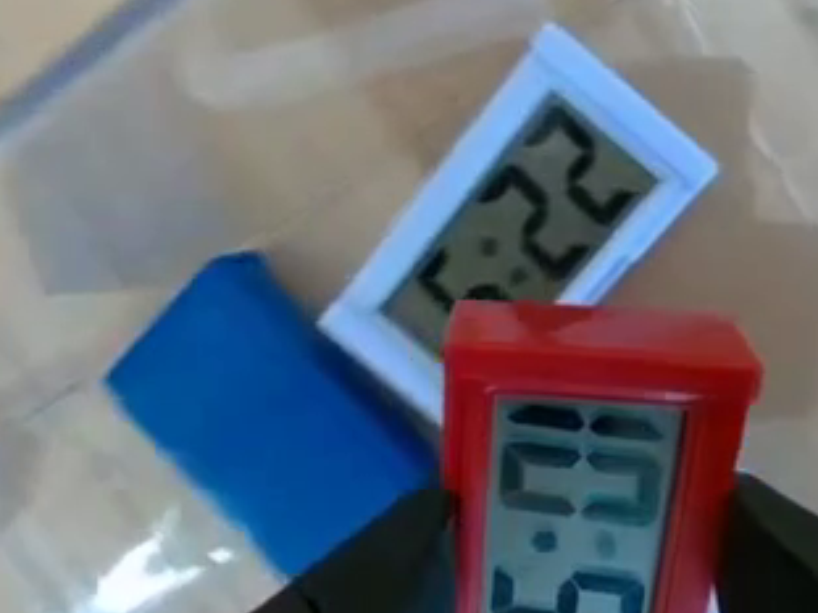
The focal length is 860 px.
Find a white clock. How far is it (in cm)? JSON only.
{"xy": [574, 174], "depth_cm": 13.7}
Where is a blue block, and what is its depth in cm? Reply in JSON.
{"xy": [269, 416], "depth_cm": 15.2}
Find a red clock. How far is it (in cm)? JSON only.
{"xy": [603, 395], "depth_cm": 9.3}
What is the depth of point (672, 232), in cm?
15.3
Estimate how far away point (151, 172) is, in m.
0.165
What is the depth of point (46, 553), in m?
0.193
